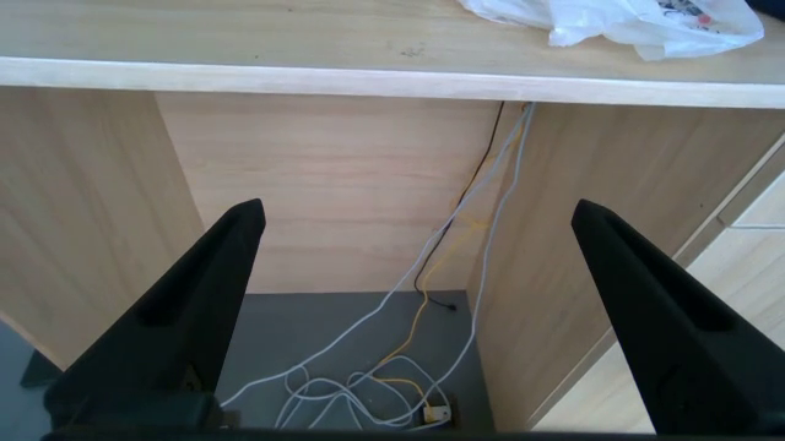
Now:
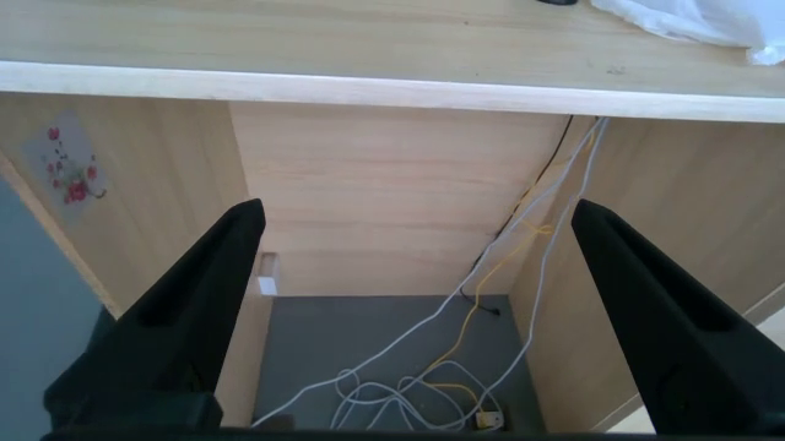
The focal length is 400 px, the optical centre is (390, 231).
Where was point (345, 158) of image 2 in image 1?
[279, 154]
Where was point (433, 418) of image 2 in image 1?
[380, 413]
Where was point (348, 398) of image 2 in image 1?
[296, 394]
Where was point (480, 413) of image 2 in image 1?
[426, 407]
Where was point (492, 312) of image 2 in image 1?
[448, 308]
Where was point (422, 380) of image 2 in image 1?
[372, 375]
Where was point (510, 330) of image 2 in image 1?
[464, 325]
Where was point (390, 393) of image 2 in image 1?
[338, 389]
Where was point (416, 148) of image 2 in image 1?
[349, 143]
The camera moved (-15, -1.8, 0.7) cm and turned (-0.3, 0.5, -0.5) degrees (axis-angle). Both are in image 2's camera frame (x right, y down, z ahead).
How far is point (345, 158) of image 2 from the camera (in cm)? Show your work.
Same point in image 1: (279, 154)
Lens distortion: small
With the camera's turn undone = (279, 154) rotated by (0.3, -0.5, 0.5) degrees = (276, 151)
Disparity in x = 276 - 345 = -69 px
Pixels from centre = 276 - 390 = -114 px
Depth = (focal length * move right - pixels from centre * move ahead) / disparity = (400 * (-15) - (-114) * 0.7) / (-69) = (-6000 - (-79.8)) / (-69) = -5920.2 / (-69) = 85.8 cm
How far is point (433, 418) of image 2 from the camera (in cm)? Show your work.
Same point in image 1: (380, 413)
Lens distortion: small
With the camera's turn undone = (380, 413) rotated by (0.3, -0.5, 0.5) degrees = (375, 410)
Disparity in x = 375 - 433 = -58 px
Pixels from centre = 375 - 390 = -15 px
Depth = (focal length * move right - pixels from centre * move ahead) / disparity = (400 * (-15) - (-15) * 0.7) / (-58) = (-6000 - (-10.5)) / (-58) = -5989.5 / (-58) = 103.3 cm
